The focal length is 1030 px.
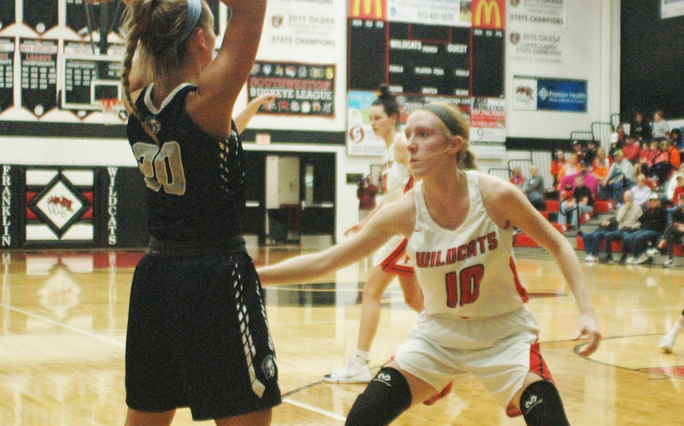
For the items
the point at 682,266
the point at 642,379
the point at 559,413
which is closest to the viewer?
the point at 559,413

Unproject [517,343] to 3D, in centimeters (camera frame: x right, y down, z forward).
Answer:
(54, 40, 316)

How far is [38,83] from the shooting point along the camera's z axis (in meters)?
19.9

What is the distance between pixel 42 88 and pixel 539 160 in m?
11.2

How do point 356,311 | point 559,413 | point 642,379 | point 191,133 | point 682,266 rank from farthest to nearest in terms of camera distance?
point 682,266, point 356,311, point 642,379, point 559,413, point 191,133

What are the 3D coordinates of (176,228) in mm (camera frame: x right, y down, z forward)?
(-381, 37, 2371)

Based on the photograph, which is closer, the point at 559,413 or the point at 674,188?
the point at 559,413

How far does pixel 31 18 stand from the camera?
65.3 ft

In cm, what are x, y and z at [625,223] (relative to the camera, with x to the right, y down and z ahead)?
(494, 18, 1794)

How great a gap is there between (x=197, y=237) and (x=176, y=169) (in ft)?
0.53

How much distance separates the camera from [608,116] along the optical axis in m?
24.4

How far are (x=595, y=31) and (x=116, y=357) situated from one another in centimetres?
1971

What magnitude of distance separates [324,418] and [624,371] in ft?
8.01

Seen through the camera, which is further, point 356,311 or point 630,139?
point 630,139

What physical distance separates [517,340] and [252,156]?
64.6 feet

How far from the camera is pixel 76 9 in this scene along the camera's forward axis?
65.6 ft

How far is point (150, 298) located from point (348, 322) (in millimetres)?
6791

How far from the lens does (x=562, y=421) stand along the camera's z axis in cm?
292

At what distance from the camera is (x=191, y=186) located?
233 centimetres

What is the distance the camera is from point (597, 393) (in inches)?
229

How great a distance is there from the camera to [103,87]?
2023cm

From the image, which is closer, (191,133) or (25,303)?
(191,133)

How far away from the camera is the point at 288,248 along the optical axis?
2057 cm
